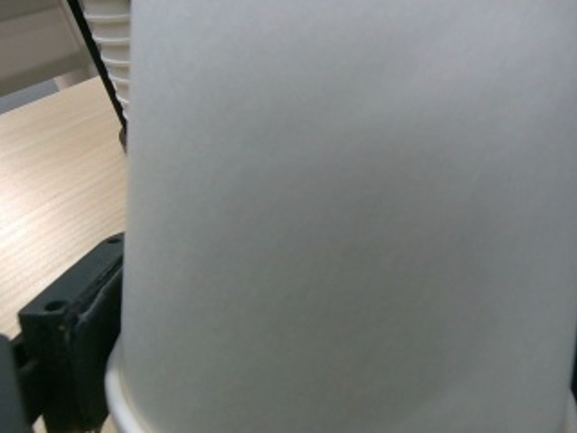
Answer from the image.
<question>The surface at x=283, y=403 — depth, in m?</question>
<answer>Estimated at 0.053 metres.</answer>
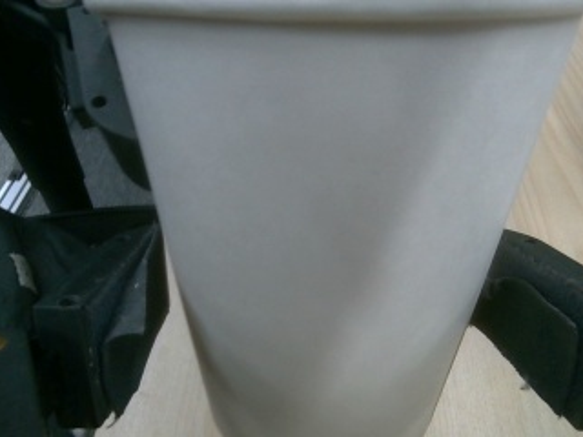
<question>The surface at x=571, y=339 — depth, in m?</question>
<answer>Estimated at 0.067 metres.</answer>
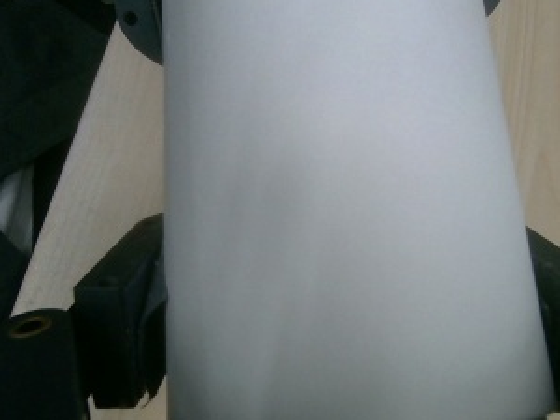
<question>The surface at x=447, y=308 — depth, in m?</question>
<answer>Estimated at 0.060 metres.</answer>
